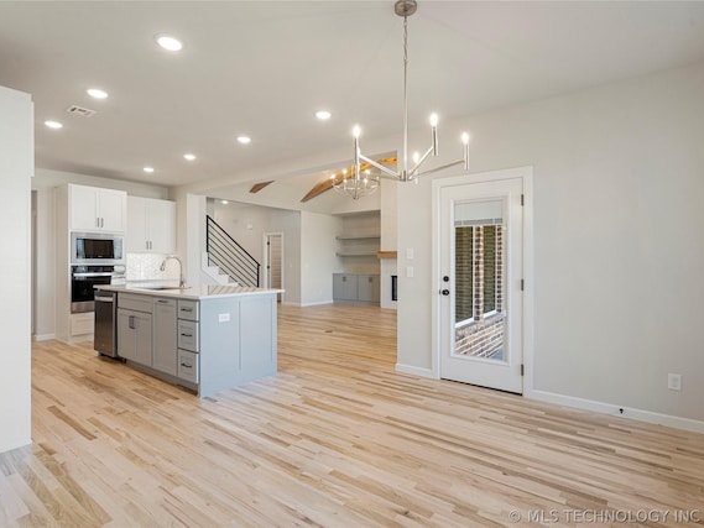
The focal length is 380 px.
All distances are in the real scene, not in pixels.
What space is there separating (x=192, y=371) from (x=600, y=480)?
3.14 meters

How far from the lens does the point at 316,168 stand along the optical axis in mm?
5230

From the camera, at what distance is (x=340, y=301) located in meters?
11.3

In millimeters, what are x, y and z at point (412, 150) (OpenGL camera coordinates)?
(666, 1251, -4208)

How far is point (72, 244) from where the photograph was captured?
18.5 ft

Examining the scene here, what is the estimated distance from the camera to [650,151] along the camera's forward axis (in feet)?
9.60

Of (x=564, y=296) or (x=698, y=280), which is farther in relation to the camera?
(x=564, y=296)

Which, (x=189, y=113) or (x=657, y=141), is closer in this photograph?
(x=657, y=141)

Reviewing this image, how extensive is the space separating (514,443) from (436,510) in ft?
3.18

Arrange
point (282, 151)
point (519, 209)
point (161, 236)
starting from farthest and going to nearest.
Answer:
point (161, 236), point (282, 151), point (519, 209)

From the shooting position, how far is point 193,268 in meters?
7.32

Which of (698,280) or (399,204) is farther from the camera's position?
(399,204)

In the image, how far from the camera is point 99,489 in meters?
2.06

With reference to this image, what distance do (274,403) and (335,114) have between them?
277 cm

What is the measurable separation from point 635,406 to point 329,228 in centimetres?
909

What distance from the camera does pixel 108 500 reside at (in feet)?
6.44

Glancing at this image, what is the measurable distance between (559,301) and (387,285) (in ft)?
21.9

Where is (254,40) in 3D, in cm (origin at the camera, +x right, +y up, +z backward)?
(-64, 146, -250)

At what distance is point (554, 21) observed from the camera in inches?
90.1

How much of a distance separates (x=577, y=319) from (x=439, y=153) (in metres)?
2.03

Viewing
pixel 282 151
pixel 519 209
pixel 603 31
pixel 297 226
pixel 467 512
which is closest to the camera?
pixel 467 512

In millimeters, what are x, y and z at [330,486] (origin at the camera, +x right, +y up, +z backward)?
(-115, -1215, -2088)

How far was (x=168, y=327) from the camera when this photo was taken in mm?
3708
